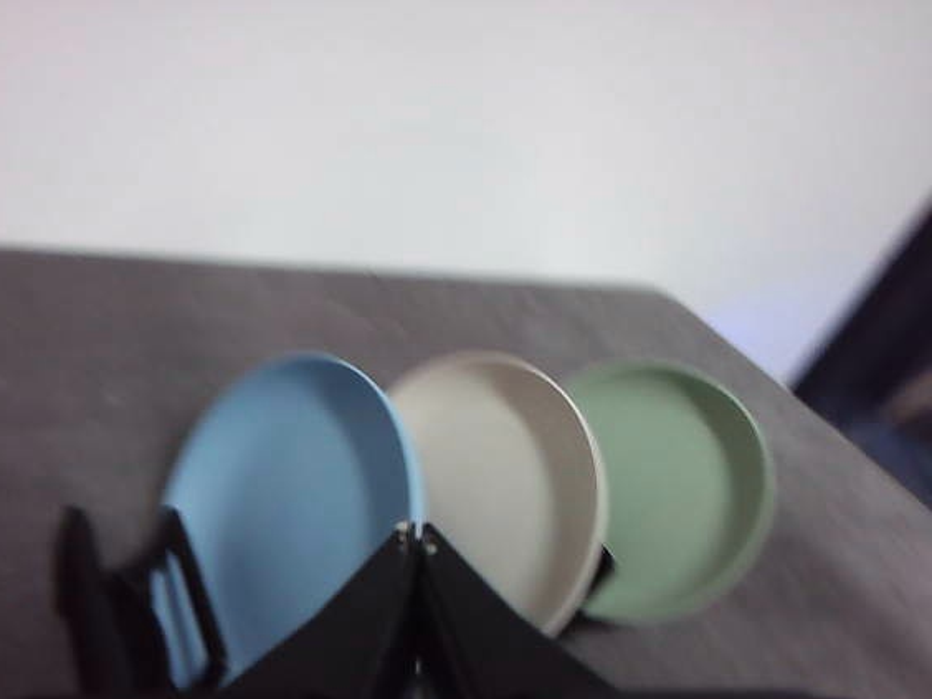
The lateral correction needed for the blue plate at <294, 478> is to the left.
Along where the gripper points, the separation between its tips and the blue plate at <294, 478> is 27.0 centimetres.
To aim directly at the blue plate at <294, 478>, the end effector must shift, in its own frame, down.
